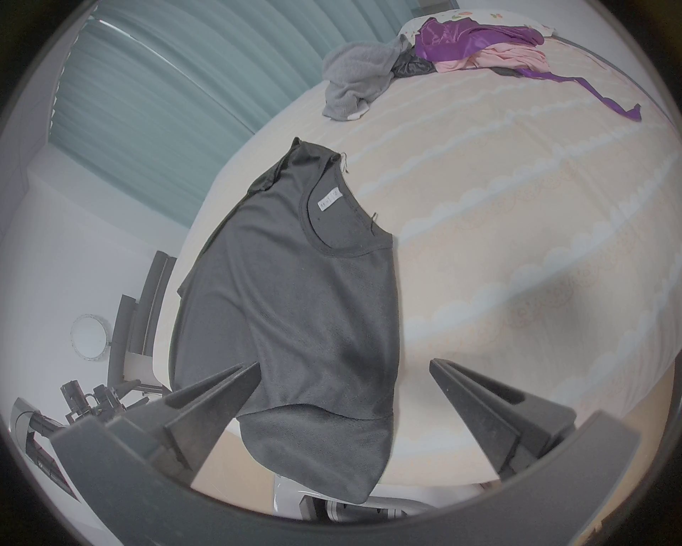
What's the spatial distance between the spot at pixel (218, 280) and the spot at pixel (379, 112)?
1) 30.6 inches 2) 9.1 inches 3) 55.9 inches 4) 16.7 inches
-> 4
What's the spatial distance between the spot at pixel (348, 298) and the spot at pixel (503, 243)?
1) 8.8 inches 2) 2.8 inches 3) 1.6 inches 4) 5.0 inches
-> 4
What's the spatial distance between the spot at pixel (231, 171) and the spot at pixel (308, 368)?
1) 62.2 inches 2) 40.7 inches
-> 2
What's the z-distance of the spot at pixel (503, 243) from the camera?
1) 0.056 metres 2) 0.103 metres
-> 2
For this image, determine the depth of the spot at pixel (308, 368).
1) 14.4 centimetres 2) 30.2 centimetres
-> 1
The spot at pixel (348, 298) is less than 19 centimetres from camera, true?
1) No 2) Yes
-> 2
